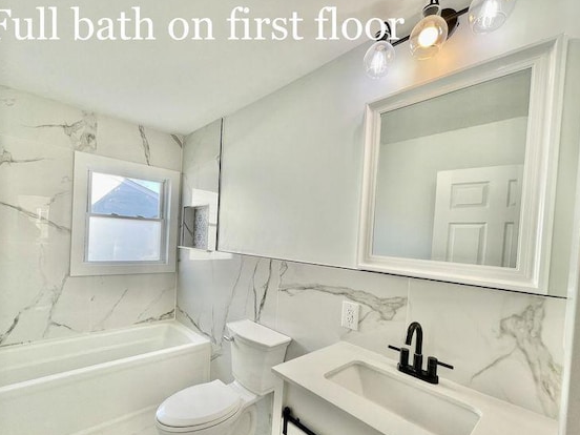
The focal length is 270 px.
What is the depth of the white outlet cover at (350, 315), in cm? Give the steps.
Endpoints: (351, 301), (349, 329)
True size ≈ 14.6 cm
Apparent size = sqrt((351 - 349)^2 + (329 - 301)^2) = 28 px
Depth = focal length * true size / apparent size = 270 * 14.6 / 28 = 140.8 cm
